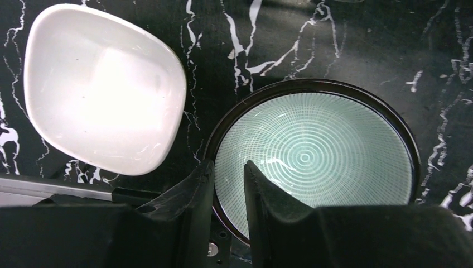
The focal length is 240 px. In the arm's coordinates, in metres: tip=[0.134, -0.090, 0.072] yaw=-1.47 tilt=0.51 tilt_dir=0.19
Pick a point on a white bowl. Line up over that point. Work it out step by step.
White bowl: at (105, 76)
Spot straight below the gripper: (228, 163)
Error right in the picture ≈ -0.101 m
Error up in the picture ≈ 0.045 m
Picture right, in the arm's axes = (cos(yaw), sin(yaw)) = (cos(-1.47), sin(-1.47)) = (0.101, -0.995)
Picture up, in the arm's axes = (-sin(yaw), cos(yaw)) = (0.995, 0.101)
Move = error right × picture right + error up × picture up = -0.101 × (0.101, -0.995) + 0.045 × (0.995, 0.101) = (0.035, 0.105) m
Target = tip + move = (0.134, -0.090) + (0.035, 0.105) = (0.169, 0.015) m
Distance to move = √(0.035² + 0.105²) = 0.111 m
Lined up already (within 0.02 m)? 0.111 ≥ 0.02, so no
